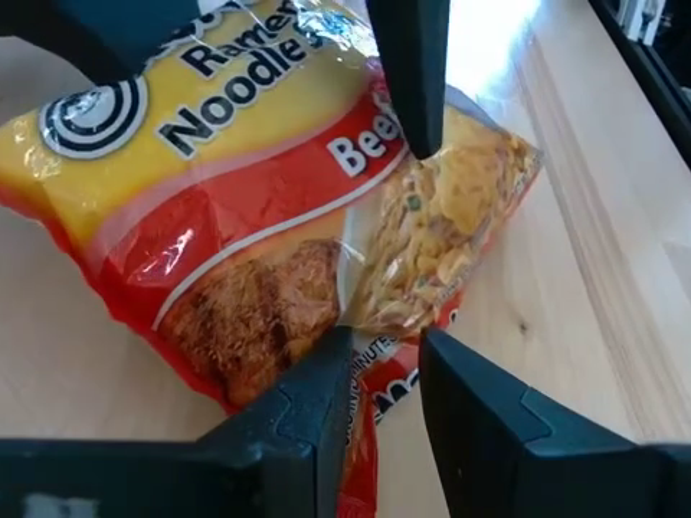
Prompt: Which one is closer to the lens, pixel (464,469) or pixel (356,230), in this image? Reply in plain English.
Response: Going with pixel (464,469).

Prompt: Give me the range from the camera to pixel (408,359). Use cm. Reply in plain English.
Response: About 11.7 centimetres from the camera.

Prompt: At what distance from the camera does pixel (690,284) appear, in cm? Reply in plain English.
Response: Somewhere near 23.2 centimetres.

